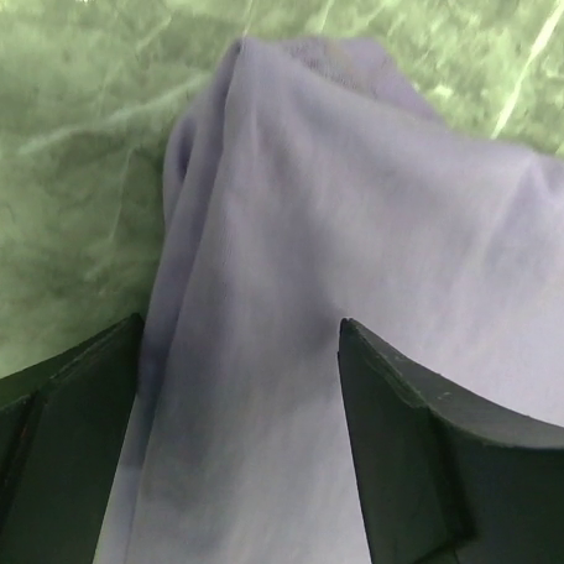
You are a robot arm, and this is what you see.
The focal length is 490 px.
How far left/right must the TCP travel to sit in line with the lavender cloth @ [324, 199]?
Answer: 27 mm to the right.
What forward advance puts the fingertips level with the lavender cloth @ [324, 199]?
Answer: 31 mm.
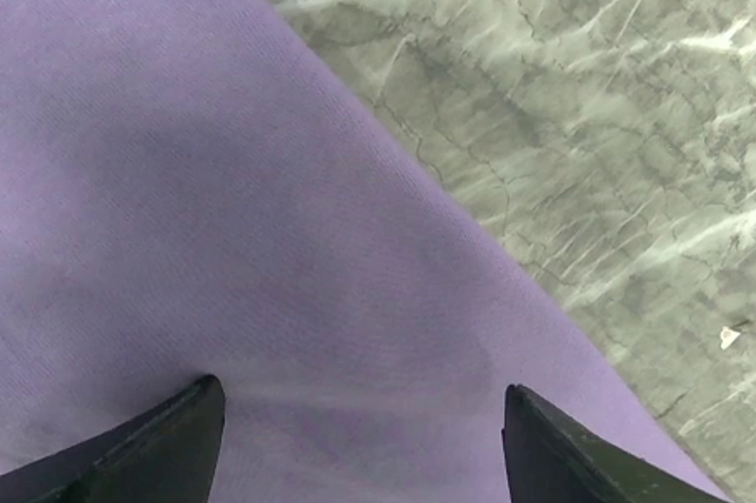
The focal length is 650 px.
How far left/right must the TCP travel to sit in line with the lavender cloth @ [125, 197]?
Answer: 44 mm to the left.
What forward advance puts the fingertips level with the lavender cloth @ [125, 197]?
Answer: 15 mm.
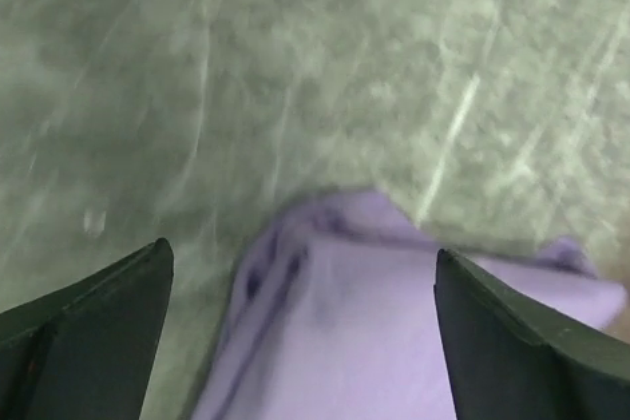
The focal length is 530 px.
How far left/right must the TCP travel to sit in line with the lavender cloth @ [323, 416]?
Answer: 6 mm to the right.
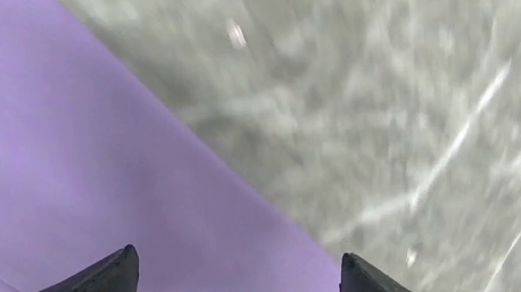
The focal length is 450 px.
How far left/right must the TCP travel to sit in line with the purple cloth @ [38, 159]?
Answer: 81 mm to the left.
